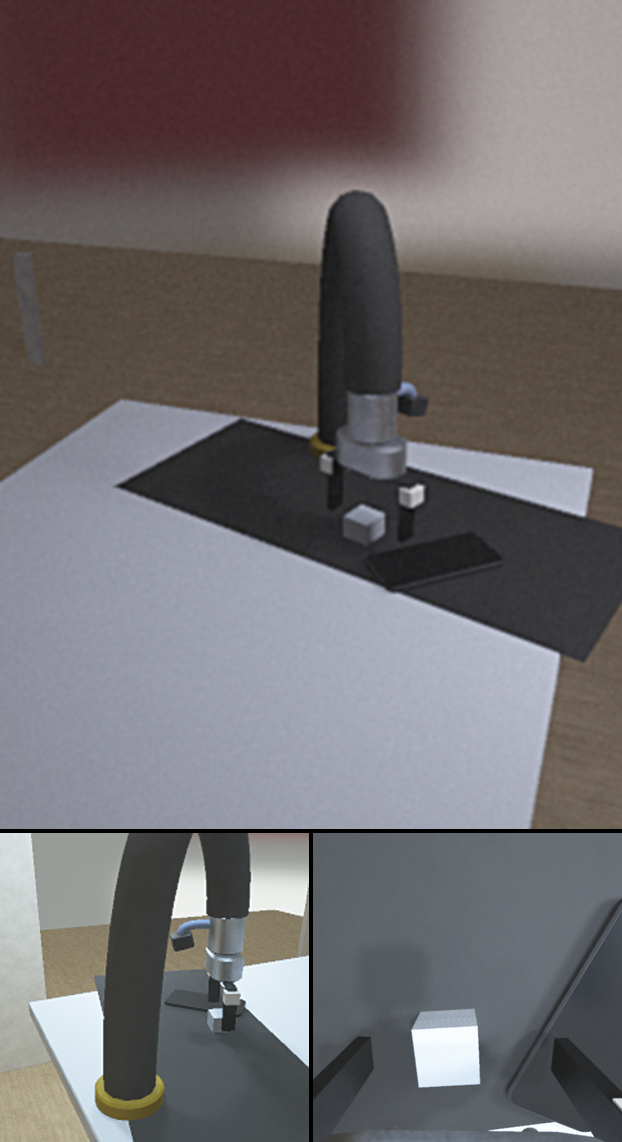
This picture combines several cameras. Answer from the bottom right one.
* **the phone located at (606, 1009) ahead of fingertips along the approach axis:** 1.3 centimetres
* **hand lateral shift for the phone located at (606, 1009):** 9.1 centimetres to the right
